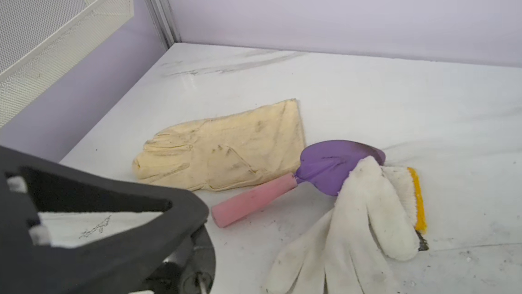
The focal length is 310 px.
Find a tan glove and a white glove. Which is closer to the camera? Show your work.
Tan glove: pixel (236, 150), depth: about 43.1 cm
White glove: pixel (334, 254), depth: about 29.0 cm
Comparison: 29.0 < 43.1
Closer: white glove
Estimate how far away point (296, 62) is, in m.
0.524
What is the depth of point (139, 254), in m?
0.080
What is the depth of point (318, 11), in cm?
50.9
